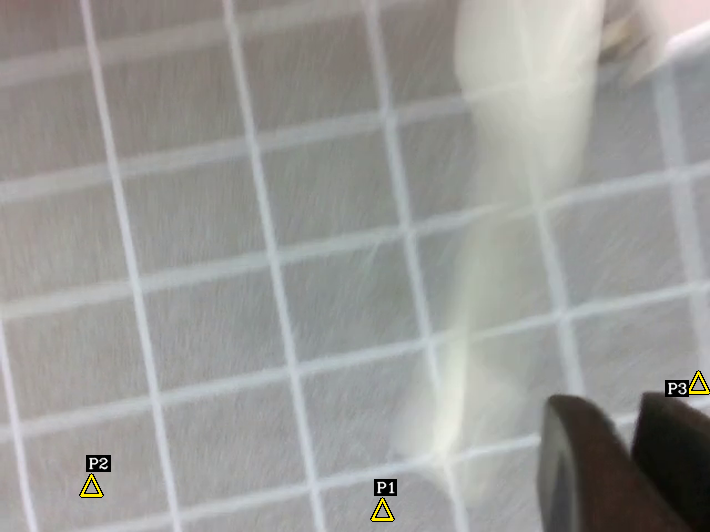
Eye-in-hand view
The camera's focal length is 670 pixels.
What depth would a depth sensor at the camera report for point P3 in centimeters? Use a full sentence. The range from the camera to point P3 is 25 cm.
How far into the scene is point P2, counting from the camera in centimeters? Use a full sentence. The z-distance from the camera to point P2 is 25 cm.
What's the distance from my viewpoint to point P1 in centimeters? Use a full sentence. The depth of point P1 is 25 cm.
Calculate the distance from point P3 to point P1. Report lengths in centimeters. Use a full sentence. A straight line from point P3 to point P1 would be 13 cm long.
